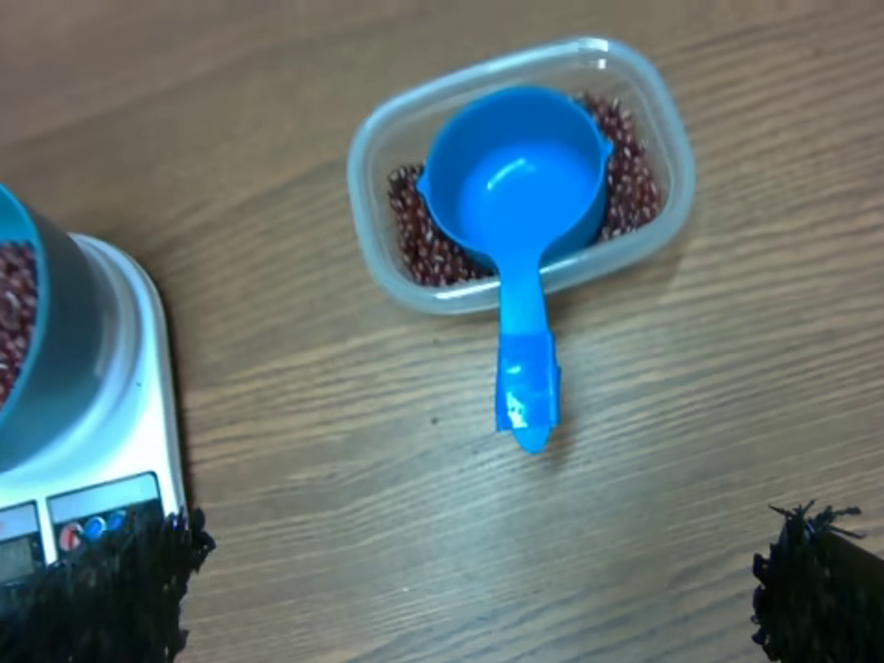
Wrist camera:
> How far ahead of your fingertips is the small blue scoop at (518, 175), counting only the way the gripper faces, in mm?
260 millimeters
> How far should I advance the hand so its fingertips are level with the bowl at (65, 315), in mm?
183 millimeters
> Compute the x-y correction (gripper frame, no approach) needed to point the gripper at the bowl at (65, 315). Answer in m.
left by 0.199 meters, down by 0.039 meters
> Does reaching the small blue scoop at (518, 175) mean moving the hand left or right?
right
